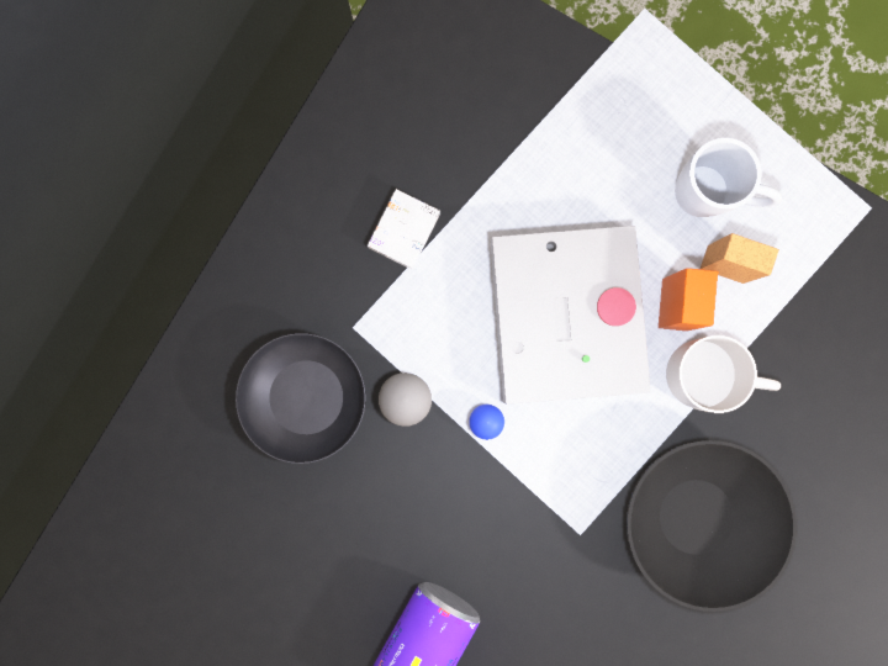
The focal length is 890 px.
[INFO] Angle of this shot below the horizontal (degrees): 87 degrees
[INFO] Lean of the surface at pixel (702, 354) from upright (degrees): 90 degrees
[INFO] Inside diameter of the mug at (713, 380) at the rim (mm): 75 millimetres
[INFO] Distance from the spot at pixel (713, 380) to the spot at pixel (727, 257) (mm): 148 millimetres
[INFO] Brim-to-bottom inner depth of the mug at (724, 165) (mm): 80 millimetres
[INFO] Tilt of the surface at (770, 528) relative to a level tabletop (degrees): 50 degrees
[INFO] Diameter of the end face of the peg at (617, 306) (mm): 40 millimetres
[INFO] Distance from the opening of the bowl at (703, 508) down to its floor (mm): 55 millimetres
